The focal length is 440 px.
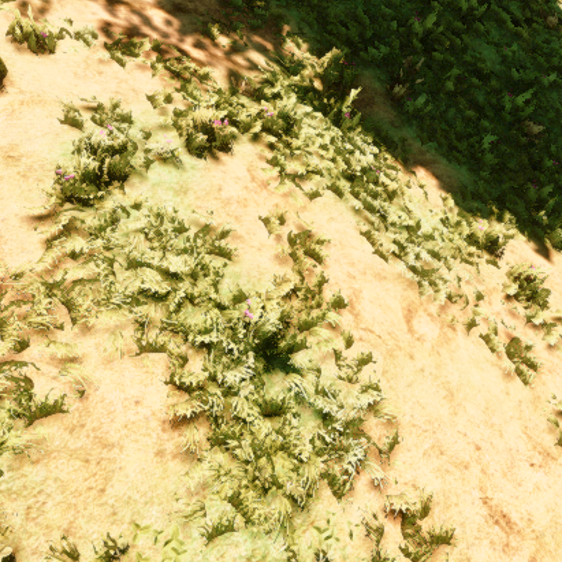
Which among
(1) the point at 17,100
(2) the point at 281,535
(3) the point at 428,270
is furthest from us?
(3) the point at 428,270

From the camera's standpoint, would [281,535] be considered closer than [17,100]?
Yes

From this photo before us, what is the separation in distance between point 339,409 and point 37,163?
3.73 meters

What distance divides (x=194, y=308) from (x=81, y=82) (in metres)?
3.26

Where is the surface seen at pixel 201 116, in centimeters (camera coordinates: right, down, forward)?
(-93, -195, 508)

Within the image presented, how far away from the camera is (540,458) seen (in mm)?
4609

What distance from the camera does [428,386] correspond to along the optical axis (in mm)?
4577

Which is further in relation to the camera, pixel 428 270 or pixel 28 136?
pixel 428 270

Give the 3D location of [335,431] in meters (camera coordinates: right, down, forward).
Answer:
(0.47, 1.28, 3.82)

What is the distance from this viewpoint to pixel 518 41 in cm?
935

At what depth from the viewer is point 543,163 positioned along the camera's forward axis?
8.16m

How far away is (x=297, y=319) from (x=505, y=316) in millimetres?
3115

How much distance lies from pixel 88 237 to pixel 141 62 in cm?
299

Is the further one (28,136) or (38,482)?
(28,136)

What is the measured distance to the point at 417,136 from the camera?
744 cm

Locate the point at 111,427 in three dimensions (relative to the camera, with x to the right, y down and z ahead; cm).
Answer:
(-125, 107, 329)

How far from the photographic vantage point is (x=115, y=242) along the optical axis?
4057mm

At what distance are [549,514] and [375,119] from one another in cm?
585

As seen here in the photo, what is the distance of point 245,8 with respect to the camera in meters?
7.43

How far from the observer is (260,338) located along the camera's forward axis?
3900 mm

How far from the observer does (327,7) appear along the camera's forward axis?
812 centimetres

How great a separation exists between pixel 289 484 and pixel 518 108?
8.62m

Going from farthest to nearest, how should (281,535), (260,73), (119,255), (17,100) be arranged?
(260,73) > (17,100) > (119,255) > (281,535)
